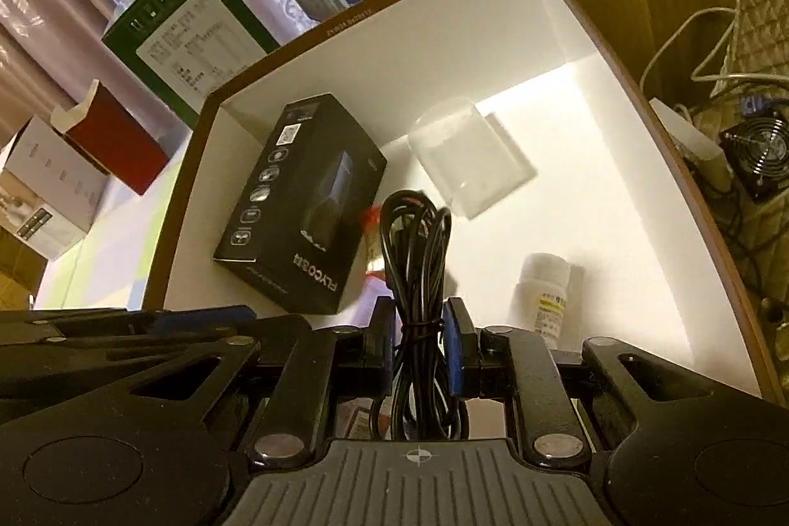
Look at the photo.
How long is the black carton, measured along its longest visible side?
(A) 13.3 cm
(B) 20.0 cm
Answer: A
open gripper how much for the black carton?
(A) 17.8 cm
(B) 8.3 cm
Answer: B
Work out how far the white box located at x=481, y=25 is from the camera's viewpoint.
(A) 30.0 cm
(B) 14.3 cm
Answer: A
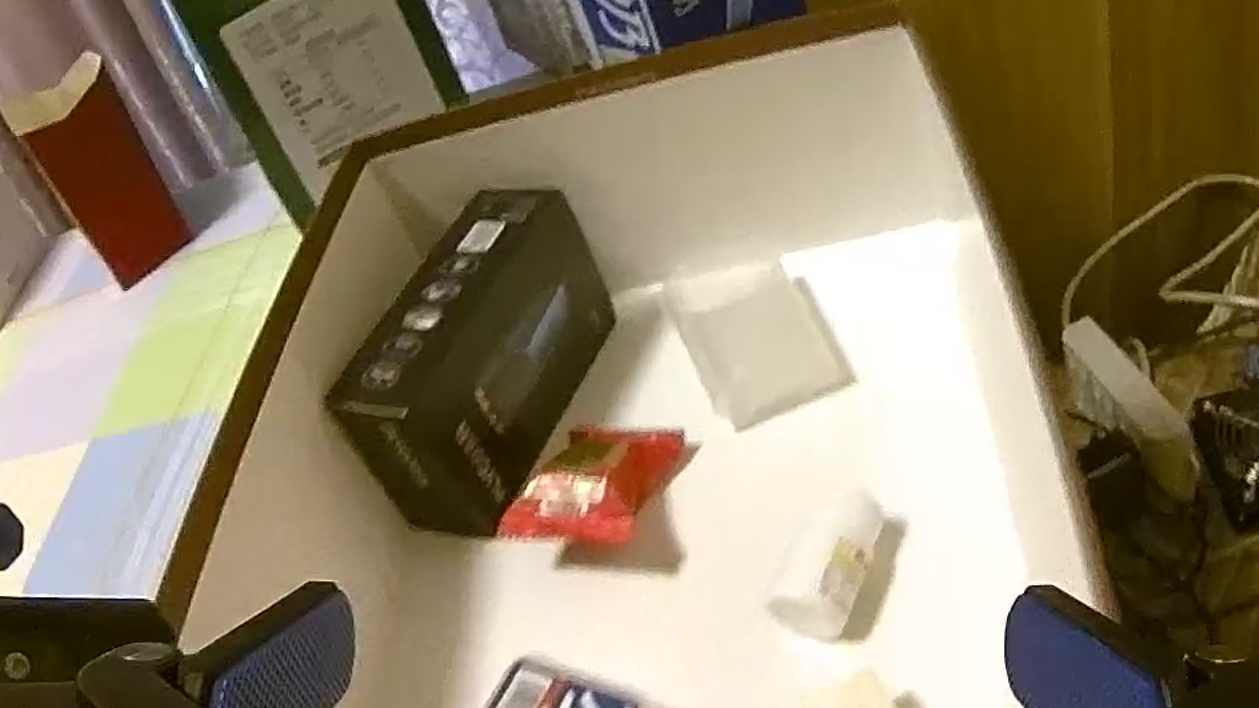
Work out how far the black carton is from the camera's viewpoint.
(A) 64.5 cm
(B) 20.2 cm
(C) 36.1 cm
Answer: C
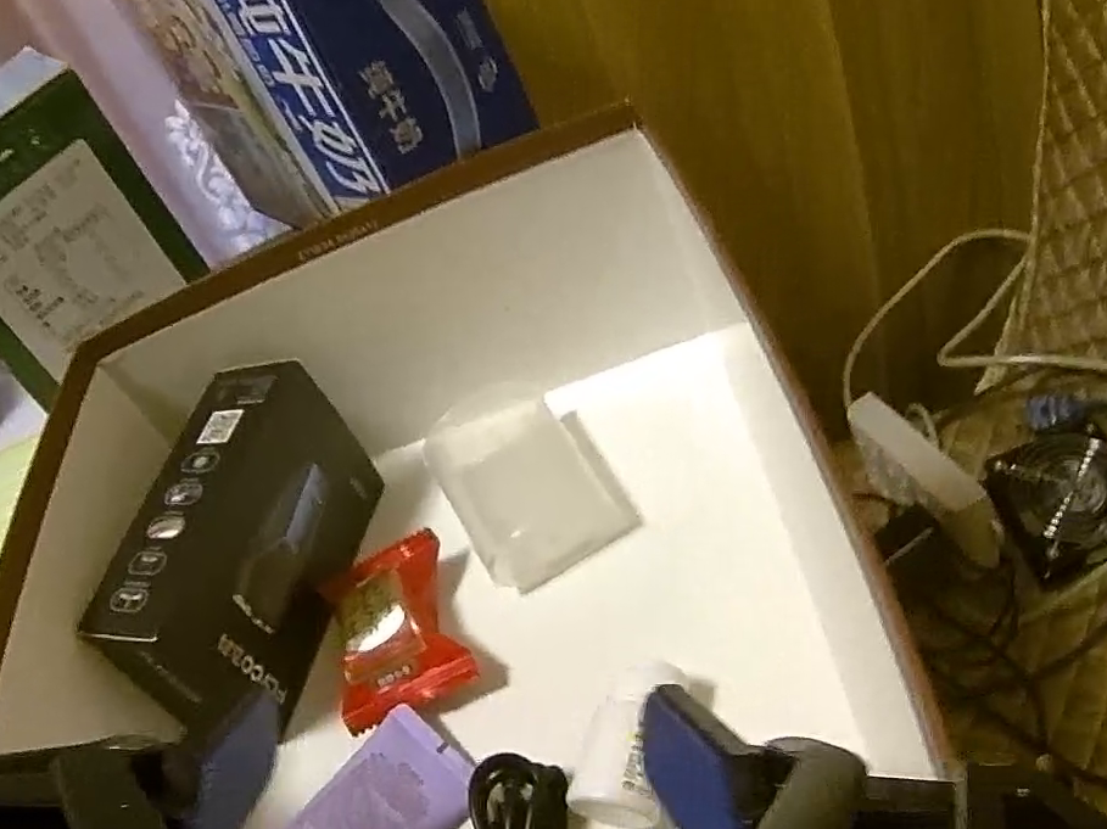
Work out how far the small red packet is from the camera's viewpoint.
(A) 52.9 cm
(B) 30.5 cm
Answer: B
